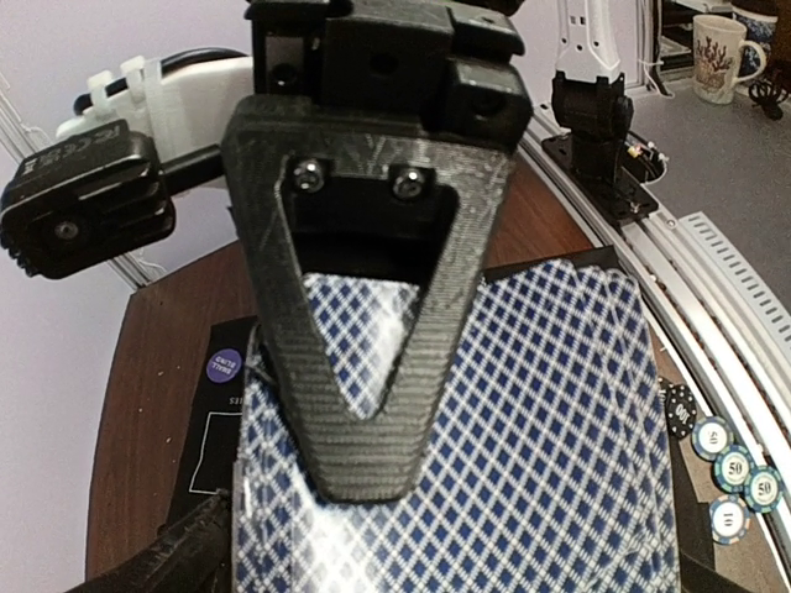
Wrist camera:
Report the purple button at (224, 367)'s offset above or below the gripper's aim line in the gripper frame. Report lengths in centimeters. You'd move 16.8 cm down.
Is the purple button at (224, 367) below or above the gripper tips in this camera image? In the camera image, the purple button at (224, 367) is above the gripper tips.
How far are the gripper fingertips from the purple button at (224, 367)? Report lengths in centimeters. Something like 42.2 cm.
